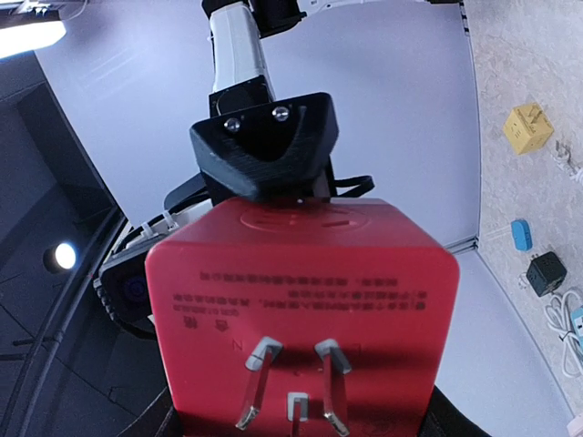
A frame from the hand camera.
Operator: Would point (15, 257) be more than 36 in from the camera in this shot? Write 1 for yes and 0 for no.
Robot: 1
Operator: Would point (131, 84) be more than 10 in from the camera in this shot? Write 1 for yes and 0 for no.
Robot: 1
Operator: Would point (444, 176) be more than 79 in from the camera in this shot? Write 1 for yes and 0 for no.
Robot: 0
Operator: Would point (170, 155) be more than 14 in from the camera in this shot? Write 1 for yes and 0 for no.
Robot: 1
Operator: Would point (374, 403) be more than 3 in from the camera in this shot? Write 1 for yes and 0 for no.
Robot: 0
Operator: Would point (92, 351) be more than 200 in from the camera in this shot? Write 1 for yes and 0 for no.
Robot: 0
